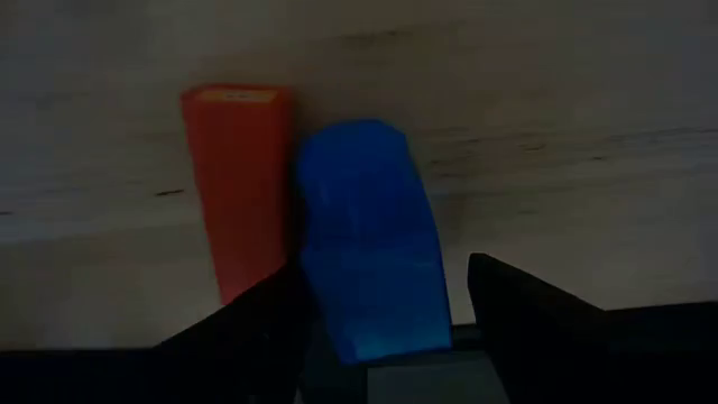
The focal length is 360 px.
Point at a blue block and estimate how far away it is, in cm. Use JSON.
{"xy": [374, 242], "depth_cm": 8.5}
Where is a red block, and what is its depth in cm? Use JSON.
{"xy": [235, 184], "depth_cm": 9.4}
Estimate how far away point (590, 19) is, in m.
0.09
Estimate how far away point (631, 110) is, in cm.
10.1
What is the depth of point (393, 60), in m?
0.10
